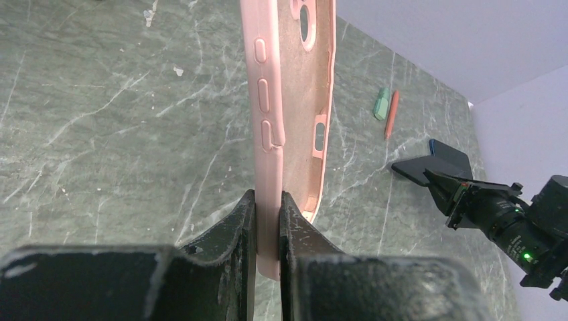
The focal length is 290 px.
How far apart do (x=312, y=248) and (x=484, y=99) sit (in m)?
0.982

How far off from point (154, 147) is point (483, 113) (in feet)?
2.990

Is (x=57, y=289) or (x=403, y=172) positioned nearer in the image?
(x=57, y=289)

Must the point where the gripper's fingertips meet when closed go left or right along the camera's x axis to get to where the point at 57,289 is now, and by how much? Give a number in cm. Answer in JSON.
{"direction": "left", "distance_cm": 1.9}

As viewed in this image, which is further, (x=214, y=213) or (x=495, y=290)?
(x=495, y=290)

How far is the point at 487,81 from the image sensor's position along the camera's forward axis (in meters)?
0.772

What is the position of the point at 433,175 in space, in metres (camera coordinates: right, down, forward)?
(0.249, 0.022, 0.479)

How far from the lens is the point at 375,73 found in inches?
23.63

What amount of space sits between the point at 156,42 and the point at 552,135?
885mm

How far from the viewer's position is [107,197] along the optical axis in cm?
27.3

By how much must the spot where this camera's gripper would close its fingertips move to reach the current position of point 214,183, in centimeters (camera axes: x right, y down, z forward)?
(-7.4, 0.7, 18.7)

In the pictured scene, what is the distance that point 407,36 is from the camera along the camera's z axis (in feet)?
2.108

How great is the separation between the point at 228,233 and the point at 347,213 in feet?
1.207

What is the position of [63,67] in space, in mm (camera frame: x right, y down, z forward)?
(-220, -95, 286)

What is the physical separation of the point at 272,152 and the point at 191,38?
34.0 cm

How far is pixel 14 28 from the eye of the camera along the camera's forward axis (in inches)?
10.76

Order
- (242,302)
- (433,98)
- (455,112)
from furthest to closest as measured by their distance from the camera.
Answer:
(455,112) > (433,98) > (242,302)

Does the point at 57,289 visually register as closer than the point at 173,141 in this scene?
Yes

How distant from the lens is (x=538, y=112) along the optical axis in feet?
2.397

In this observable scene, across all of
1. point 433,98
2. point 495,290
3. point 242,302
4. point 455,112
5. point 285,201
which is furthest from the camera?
point 455,112

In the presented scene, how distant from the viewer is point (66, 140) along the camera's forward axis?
0.268 m

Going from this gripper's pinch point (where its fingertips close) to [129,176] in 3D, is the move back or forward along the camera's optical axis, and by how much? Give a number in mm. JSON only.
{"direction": "forward", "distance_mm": 139}

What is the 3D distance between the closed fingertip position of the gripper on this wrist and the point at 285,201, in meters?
0.029

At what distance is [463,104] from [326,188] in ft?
2.041

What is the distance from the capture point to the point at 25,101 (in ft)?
0.855

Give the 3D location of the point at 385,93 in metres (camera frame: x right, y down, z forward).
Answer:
(0.204, -0.137, 0.577)

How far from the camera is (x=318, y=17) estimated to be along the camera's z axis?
136 millimetres
